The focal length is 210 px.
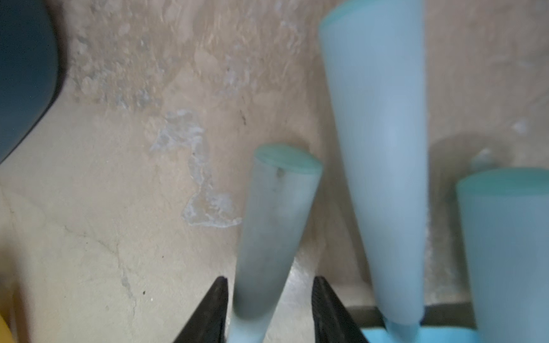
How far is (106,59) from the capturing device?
0.103 m

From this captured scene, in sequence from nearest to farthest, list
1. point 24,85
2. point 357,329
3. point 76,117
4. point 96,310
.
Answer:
point 357,329
point 24,85
point 76,117
point 96,310

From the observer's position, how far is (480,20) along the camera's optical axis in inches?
2.83

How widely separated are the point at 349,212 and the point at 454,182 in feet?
0.131

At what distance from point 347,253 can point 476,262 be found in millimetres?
43

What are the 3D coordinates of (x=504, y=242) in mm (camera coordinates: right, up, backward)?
(66, -19, -62)

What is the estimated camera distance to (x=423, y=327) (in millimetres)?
87

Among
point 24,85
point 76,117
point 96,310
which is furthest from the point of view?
point 96,310

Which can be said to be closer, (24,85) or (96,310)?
(24,85)

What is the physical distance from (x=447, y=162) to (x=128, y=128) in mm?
145

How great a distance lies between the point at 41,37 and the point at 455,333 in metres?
0.209

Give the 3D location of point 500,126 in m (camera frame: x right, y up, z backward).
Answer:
(0.080, 0.015, -0.076)

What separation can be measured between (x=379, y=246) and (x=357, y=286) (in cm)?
3.7

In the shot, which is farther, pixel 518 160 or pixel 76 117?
pixel 76 117

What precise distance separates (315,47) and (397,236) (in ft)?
0.231

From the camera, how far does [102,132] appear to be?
0.113 m

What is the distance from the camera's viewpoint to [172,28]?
0.307 ft

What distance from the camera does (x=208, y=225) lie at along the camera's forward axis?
0.111 meters

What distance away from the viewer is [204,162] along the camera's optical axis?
10.4cm

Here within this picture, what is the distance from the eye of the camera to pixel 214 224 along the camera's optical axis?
0.361ft

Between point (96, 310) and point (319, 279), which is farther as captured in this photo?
point (96, 310)

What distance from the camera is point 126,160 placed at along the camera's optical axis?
0.373ft

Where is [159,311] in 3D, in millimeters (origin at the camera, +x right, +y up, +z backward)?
(-73, -83, -132)
